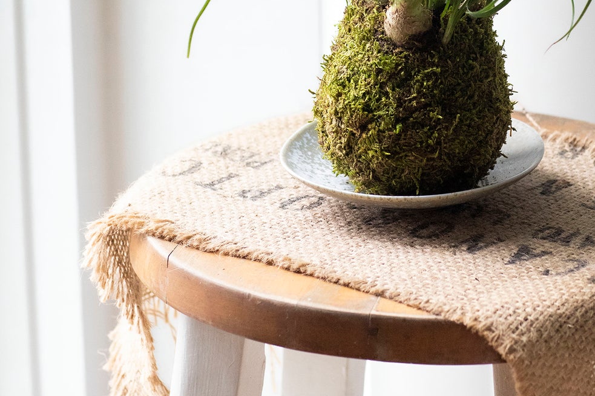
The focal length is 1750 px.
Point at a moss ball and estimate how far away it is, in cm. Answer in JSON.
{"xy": [411, 104], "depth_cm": 86.8}
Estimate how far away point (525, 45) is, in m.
1.184
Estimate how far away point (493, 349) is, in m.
0.779
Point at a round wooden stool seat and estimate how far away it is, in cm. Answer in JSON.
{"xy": [299, 309], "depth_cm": 79.5}
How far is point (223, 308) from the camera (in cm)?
81.6
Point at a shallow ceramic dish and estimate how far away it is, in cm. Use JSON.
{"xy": [342, 188], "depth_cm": 88.5}
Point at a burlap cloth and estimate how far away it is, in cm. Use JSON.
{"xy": [500, 264], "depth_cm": 83.3}
